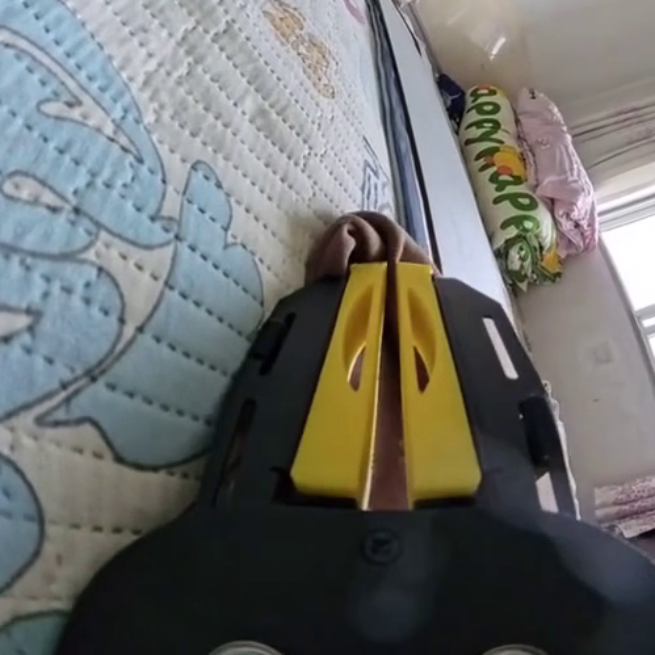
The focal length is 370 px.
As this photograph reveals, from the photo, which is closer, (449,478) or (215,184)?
(449,478)

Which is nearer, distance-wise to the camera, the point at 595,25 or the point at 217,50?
the point at 217,50

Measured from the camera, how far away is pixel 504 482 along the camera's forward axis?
6.2 centimetres

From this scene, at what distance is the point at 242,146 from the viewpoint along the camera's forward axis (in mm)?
136

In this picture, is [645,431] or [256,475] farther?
[645,431]

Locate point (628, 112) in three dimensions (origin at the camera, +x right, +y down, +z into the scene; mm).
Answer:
(2086, -1454, 1695)

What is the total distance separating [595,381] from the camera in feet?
5.197

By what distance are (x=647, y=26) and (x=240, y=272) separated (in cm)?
311.3

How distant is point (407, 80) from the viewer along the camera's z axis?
504mm

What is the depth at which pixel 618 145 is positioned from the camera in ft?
5.617

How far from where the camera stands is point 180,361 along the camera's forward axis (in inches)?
3.77

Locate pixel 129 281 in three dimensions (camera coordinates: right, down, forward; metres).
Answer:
(-0.051, -0.010, 0.088)

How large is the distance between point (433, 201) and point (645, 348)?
189.7cm

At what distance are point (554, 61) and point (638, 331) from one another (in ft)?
6.192

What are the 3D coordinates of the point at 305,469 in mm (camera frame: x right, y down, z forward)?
(-5, 28, 71)

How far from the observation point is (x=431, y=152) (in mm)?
459

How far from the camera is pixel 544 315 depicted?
1846mm

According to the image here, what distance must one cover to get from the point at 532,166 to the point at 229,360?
6.211 ft

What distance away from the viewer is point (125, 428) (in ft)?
0.254

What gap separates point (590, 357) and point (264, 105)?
6.746ft

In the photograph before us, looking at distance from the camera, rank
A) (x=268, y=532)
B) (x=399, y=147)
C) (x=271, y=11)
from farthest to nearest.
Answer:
(x=399, y=147)
(x=271, y=11)
(x=268, y=532)

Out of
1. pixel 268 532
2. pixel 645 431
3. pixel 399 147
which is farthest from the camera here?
pixel 645 431

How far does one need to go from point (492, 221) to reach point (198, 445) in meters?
1.686
